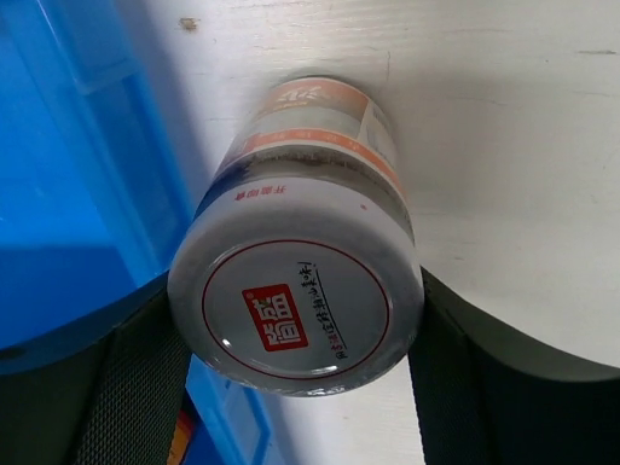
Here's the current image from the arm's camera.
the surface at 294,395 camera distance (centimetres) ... 13.0
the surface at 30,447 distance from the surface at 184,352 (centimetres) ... 6.4
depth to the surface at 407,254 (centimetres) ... 10.7
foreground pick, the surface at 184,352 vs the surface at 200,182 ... surface at 184,352
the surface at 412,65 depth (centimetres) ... 16.5
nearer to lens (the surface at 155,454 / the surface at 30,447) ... surface at 30,447
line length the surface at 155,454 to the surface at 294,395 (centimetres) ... 3.7
